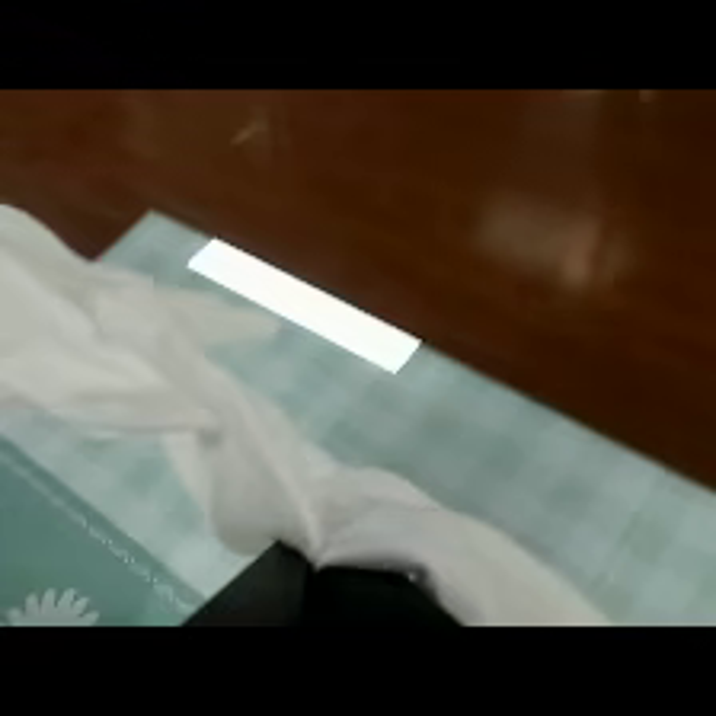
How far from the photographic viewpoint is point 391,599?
0.142m

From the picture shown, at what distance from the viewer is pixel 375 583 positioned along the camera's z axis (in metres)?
0.150

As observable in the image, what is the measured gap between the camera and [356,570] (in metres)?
0.157

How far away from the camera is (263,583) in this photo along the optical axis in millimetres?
150

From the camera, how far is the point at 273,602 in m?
0.141
